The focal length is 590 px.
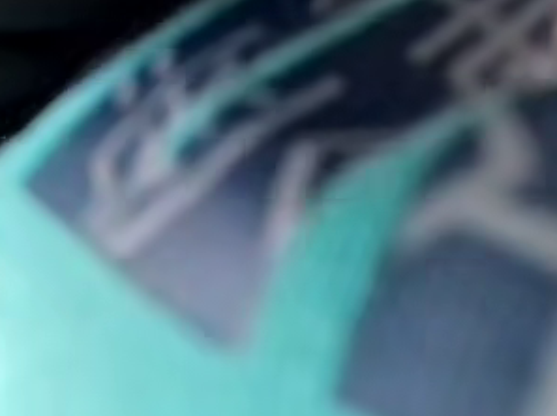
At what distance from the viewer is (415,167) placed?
6.0cm

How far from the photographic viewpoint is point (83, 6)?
0.223 ft

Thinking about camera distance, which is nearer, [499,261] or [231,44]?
[499,261]

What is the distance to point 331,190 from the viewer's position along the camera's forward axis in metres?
0.062

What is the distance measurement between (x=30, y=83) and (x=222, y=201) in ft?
0.093

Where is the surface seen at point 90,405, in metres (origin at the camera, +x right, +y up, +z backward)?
(-0.017, -0.018, -0.053)

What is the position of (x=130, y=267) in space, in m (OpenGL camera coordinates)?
(-0.017, -0.007, -0.067)

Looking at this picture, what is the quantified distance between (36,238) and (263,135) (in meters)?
0.032

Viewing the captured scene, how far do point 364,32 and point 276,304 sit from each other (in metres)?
0.034

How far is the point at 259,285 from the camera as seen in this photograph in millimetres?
60

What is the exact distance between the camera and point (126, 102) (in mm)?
77

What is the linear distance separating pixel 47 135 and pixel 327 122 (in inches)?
1.55

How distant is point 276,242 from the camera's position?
6.1 cm

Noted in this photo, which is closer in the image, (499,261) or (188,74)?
(499,261)

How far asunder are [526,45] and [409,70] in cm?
1.2

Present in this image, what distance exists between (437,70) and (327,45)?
0.53 inches

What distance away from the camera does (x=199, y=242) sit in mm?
65

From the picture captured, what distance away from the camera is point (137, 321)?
6.4cm

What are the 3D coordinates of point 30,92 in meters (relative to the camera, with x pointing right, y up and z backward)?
(-0.030, 0.014, -0.072)

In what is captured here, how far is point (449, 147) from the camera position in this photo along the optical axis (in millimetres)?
60
